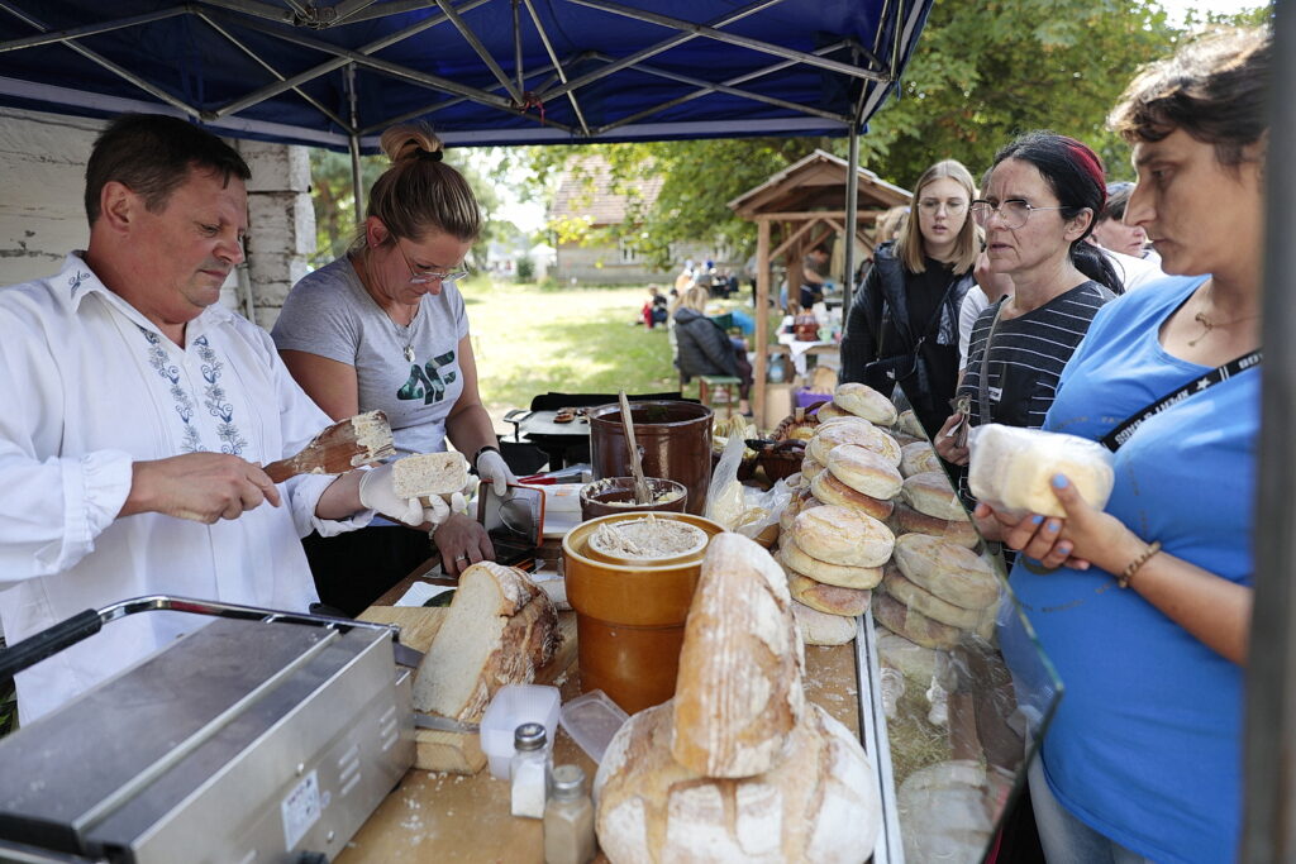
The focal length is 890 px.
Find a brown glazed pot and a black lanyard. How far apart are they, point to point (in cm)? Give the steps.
Brown glazed pot: at (630, 616), depth: about 104.7 cm
Black lanyard: at (1178, 397), depth: about 109.8 cm
Gap across the image: about 72.4 cm
Depth gap = 109.8 - 104.7 = 5.1 cm
Total distance = sqrt(gap across the image^2 + depth gap^2) = sqrt(72.4^2 + 5.1^2) = 72.6 cm
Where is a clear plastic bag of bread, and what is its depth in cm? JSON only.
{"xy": [1034, 469], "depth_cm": 95.1}
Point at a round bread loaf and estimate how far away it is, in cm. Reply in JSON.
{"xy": [843, 536], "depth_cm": 127.1}
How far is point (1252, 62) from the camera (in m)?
1.011
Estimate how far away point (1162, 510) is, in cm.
105.2
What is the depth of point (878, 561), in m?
1.261
